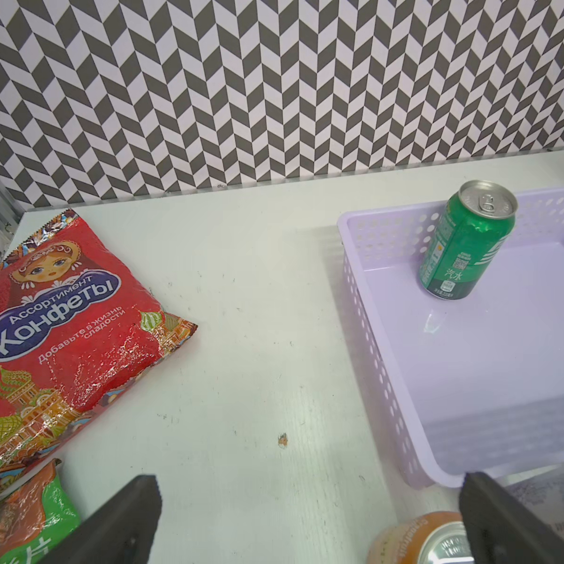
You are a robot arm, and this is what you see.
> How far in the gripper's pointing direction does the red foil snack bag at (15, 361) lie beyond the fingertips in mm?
179
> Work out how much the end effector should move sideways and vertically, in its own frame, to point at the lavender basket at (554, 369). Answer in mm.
270 right, 118 down
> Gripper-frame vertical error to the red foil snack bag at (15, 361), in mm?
91 down
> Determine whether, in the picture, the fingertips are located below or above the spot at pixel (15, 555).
above
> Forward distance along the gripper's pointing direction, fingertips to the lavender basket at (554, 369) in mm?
204
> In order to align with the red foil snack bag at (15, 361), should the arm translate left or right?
left
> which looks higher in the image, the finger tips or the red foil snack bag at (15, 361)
the red foil snack bag at (15, 361)
